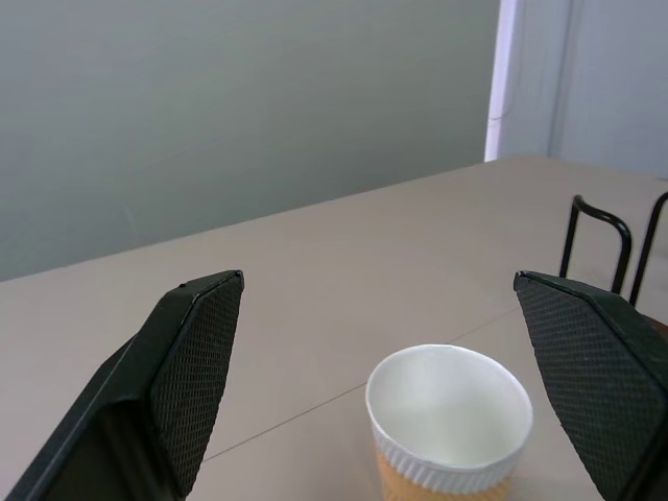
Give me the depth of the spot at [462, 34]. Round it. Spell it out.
eighty-five centimetres
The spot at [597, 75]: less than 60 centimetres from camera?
no
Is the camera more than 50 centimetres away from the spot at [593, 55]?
yes
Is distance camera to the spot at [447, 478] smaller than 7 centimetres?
no
